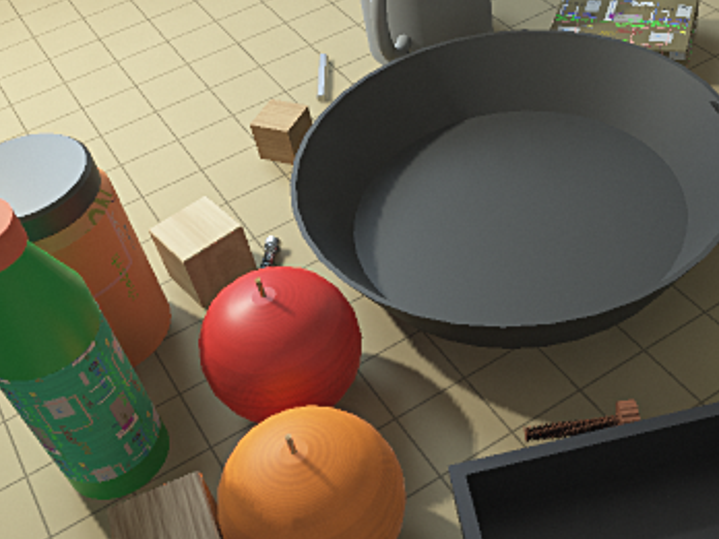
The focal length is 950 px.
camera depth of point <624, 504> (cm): 39.4
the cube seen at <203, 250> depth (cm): 50.2
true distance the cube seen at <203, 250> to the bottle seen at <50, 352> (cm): 13.6
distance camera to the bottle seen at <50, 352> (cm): 37.8
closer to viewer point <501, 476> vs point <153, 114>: point <501, 476>
